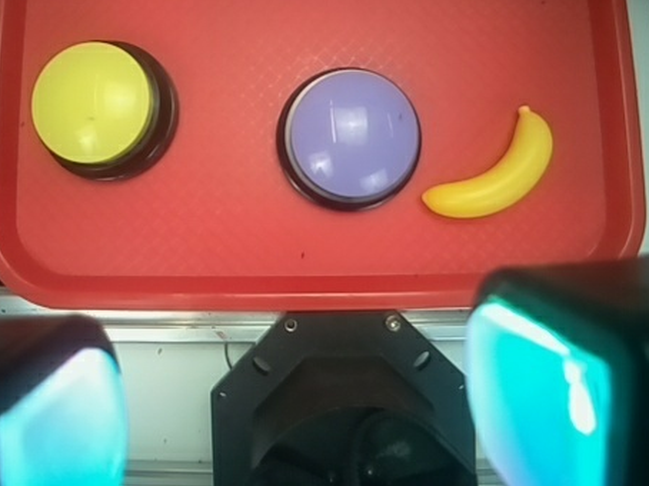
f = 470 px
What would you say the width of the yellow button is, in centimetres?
7.1 cm

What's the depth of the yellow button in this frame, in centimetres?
26.1 cm

